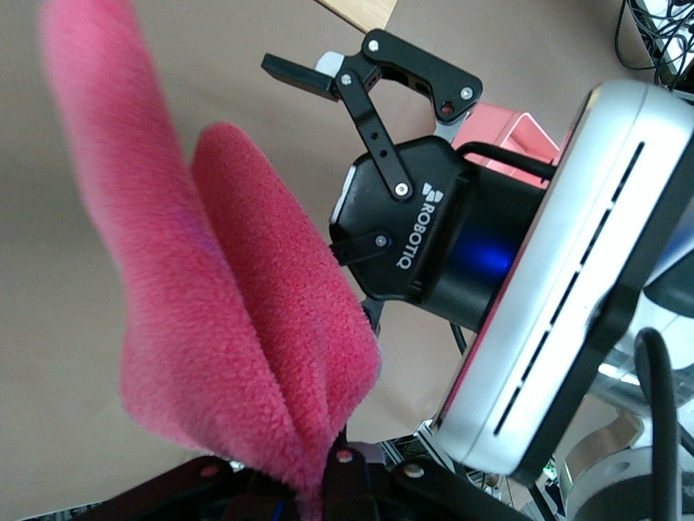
Operator: Is pixel (x=640, y=368) nearer to the camera than pixel (x=269, y=450), or the other way round?
Robot: pixel (x=269, y=450)
Operator: From the camera, how far is pixel (x=414, y=41) in mm? Digits only.
Robot: 579
Operator: In terms of distance to the camera, which is greater: pixel (x=449, y=484) or pixel (x=89, y=415)?
Robot: pixel (x=89, y=415)
Operator: Need to know the nearer one: pixel (x=21, y=450) or pixel (x=249, y=495).
Robot: pixel (x=249, y=495)
